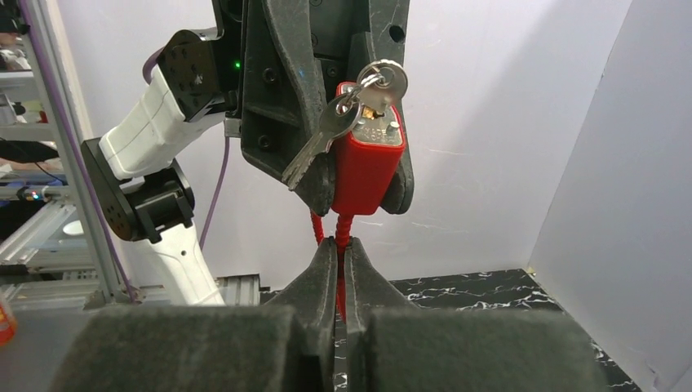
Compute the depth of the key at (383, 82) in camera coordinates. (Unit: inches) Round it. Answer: Maybe 4 inches.
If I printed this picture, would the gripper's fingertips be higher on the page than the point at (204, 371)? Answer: Yes.
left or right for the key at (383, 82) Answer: Right!
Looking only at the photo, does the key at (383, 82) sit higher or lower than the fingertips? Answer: In the photo, the key at (383, 82) appears higher than the fingertips.
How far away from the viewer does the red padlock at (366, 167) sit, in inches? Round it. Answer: 4 inches, roughly.
